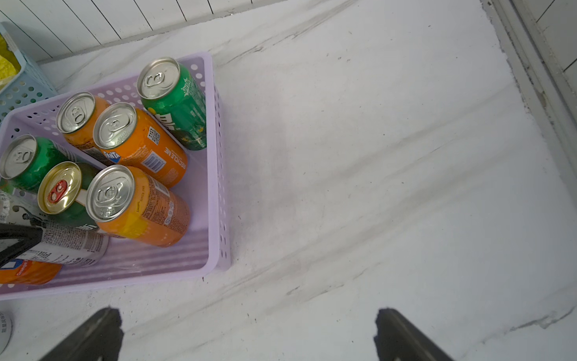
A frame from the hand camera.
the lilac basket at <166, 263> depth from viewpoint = 322 millimeters
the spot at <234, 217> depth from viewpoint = 332 millimeters
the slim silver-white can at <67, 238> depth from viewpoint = 278 millimeters
